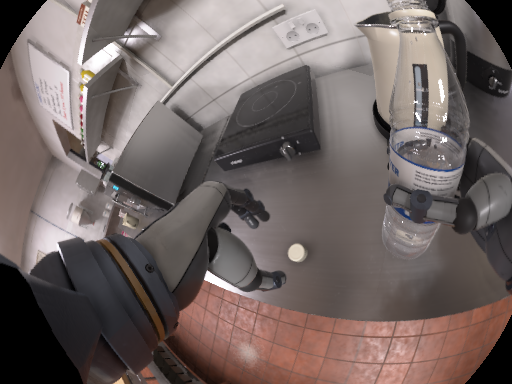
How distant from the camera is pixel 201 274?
0.077 m

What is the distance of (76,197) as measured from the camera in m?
2.388

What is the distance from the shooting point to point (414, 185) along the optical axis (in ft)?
0.254

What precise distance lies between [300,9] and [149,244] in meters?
0.592

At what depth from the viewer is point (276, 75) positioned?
50.4 cm

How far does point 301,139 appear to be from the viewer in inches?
12.76

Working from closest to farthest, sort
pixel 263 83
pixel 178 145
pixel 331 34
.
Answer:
pixel 331 34
pixel 263 83
pixel 178 145

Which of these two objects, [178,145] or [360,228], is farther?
[178,145]

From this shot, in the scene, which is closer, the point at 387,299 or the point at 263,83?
the point at 387,299

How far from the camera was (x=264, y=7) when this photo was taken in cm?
27.9

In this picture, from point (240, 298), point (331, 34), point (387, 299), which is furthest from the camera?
point (240, 298)

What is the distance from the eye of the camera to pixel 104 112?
720 mm

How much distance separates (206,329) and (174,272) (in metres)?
1.846

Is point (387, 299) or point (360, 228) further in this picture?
point (360, 228)

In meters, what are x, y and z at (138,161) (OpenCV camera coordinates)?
(-0.417, -0.108, 0.502)

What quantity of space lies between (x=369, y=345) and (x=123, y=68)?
1.980 meters

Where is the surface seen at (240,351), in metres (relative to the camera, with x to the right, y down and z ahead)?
(-0.129, 1.329, 0.982)

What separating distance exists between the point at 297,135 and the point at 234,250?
0.931ft

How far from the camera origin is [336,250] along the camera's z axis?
239 mm

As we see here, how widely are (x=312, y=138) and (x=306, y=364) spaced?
1.345 m

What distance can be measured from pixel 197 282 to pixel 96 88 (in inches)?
33.67

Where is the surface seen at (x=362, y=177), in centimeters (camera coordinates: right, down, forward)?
(18.8, -2.6, 26.1)

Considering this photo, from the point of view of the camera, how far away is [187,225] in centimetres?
8.3
